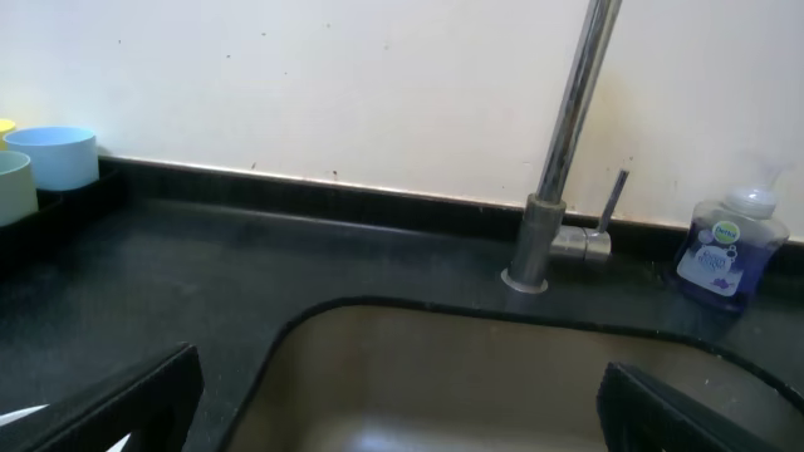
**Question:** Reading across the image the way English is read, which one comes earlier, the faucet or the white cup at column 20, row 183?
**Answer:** the white cup

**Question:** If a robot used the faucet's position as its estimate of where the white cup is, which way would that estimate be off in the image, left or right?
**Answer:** right

